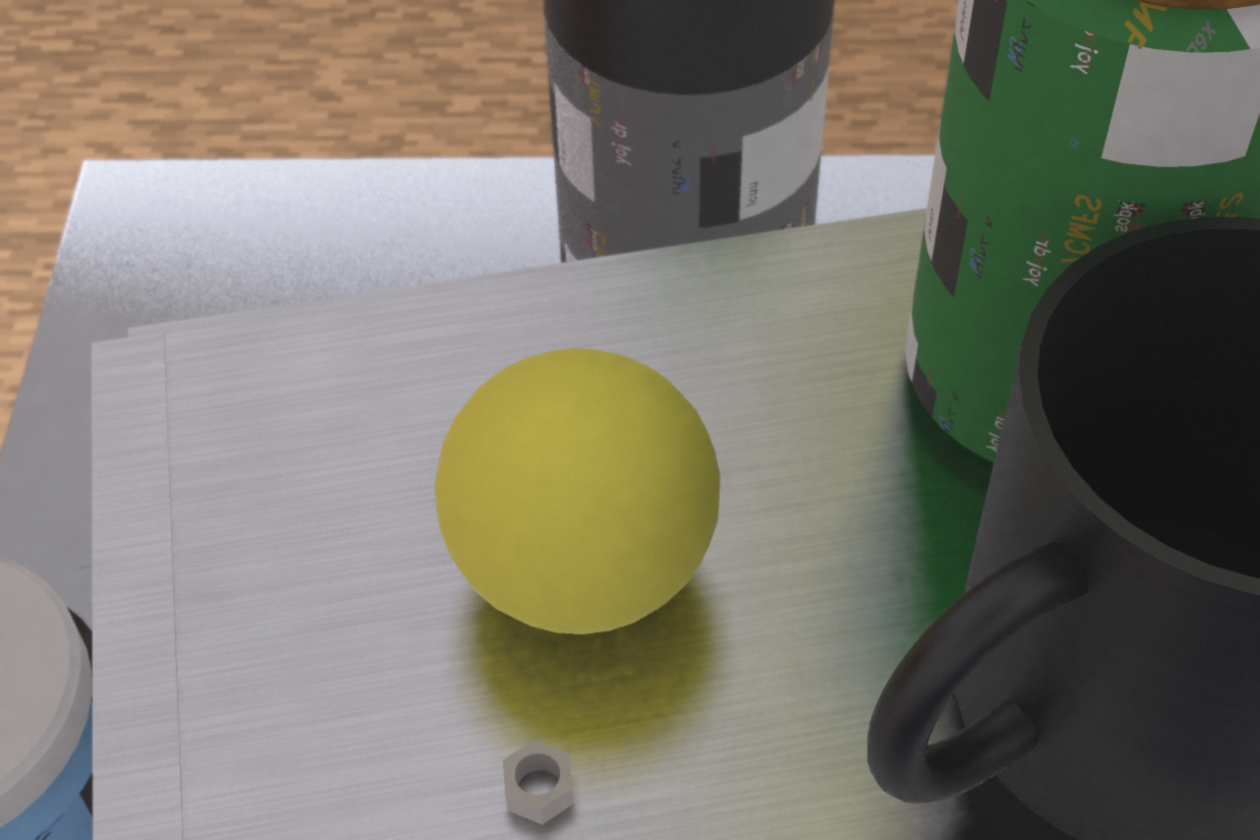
Prompt: Can you tell how far the nut at (529, 763) is from the camera in centimeters? Answer in JSON.
Response: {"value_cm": 34.8}

Prompt: Work out how far the ball at (577, 491) is from the camera's viewpoint. In centimeters, please. Answer in JSON.
Response: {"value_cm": 32.9}

Prompt: Not the pixel distance, the real one: how far is the ball at (577, 491) from the point at (139, 779) in centimeters? Answer in JSON.
Response: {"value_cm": 10.6}

Prompt: Compare the point at (396, 8) with the mug at (1132, 611): which one is closer to the camera? Answer in JSON.
Response: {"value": "mug at (1132, 611)"}

Prompt: How far off is the point at (977, 165) from whoever took this picture in centimeters? Answer in JSON.
Response: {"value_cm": 33.8}

Prompt: camera to the point at (1135, 739) distance pls
In centimeters, please. Answer in JSON.
Response: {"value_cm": 30.6}

